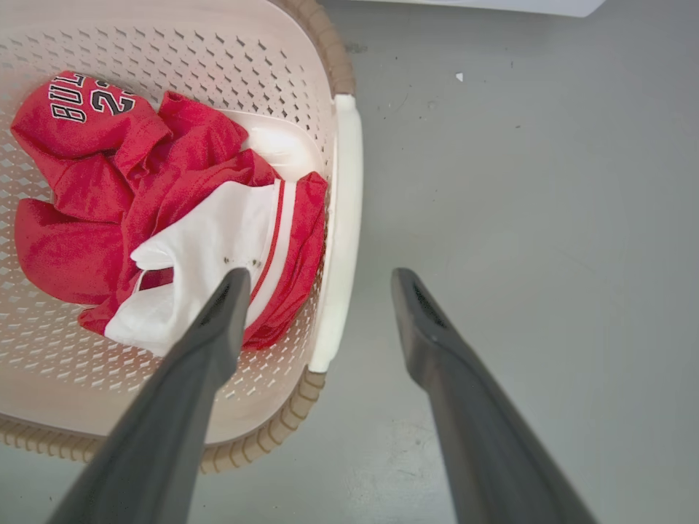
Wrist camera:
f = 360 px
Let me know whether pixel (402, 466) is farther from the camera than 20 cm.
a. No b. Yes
b. Yes
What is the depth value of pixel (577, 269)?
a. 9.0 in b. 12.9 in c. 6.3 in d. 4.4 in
b. 12.9 in
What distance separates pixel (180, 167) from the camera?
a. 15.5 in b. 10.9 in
b. 10.9 in
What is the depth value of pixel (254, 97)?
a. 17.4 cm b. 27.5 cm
b. 27.5 cm
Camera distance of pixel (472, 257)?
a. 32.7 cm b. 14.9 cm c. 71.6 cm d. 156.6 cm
a. 32.7 cm
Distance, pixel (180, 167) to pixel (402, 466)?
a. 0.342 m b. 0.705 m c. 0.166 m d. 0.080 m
a. 0.342 m
